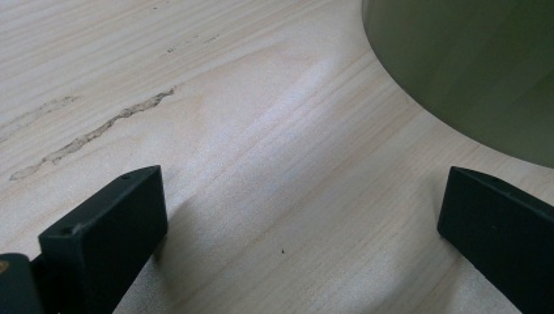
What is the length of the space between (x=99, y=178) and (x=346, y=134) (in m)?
0.10

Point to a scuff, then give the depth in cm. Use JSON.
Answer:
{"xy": [98, 131], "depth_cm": 11.3}

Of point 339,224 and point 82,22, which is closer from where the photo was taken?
point 339,224

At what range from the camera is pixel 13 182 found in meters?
0.10

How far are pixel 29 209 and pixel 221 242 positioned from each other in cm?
6.9

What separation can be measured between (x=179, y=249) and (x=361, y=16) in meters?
0.14

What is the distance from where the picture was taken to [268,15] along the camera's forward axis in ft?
0.47

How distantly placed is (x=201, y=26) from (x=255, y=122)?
0.06m

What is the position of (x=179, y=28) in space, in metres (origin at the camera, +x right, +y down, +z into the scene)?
(-0.048, -0.064, 0.140)

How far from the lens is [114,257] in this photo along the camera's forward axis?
6.1cm

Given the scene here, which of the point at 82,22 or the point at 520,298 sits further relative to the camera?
the point at 82,22

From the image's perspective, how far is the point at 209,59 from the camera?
0.13 metres

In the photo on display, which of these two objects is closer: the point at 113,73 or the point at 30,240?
the point at 30,240

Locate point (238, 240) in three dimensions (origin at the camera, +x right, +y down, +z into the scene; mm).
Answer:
(-12, 28, 94)

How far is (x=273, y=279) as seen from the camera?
8.8 cm

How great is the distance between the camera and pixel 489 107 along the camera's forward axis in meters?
0.10

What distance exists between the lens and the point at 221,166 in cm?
10.6

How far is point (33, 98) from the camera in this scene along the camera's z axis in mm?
120
